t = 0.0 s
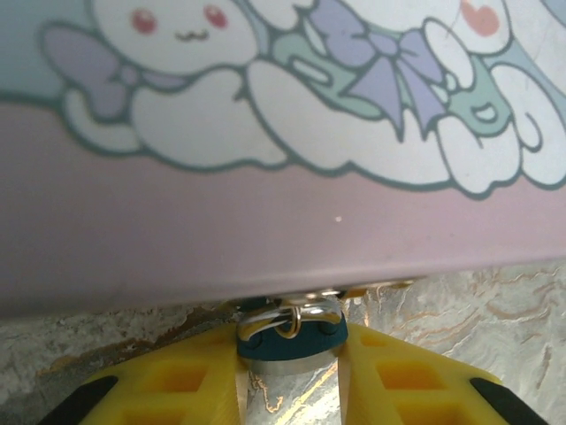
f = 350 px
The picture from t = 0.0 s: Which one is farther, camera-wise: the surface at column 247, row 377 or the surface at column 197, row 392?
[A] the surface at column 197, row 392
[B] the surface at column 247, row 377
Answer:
[B]
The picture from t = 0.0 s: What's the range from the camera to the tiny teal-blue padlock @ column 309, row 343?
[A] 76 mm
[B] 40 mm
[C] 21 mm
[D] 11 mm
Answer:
[A]
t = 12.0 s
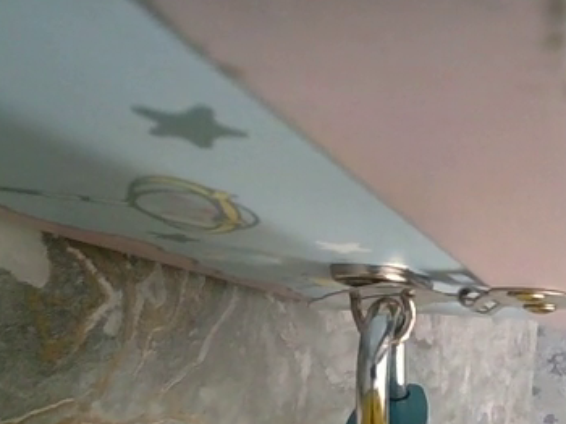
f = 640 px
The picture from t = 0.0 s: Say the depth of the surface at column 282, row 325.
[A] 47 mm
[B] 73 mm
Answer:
[B]
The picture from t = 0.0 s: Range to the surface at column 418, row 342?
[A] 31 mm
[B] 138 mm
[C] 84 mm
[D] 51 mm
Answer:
[B]
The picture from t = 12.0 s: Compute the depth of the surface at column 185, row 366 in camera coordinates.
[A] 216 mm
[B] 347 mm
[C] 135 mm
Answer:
[C]
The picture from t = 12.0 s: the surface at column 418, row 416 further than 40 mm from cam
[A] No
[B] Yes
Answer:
[B]
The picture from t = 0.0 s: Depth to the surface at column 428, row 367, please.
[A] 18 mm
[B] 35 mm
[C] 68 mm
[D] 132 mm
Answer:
[C]
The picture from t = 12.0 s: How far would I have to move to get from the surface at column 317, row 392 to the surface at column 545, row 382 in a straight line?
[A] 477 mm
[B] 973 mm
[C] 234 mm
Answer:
[A]
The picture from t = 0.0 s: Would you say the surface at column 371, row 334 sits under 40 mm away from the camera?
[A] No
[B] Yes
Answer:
[A]
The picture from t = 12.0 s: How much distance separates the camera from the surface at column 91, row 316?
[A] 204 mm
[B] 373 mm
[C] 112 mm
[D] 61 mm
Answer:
[C]
